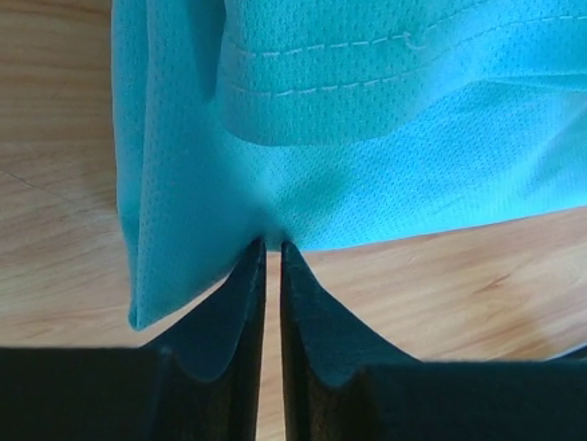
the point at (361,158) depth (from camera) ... 0.123m
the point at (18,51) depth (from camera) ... 0.082m
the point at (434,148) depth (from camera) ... 0.128m
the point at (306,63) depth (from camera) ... 0.069m
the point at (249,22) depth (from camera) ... 0.063m
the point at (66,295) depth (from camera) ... 0.133m
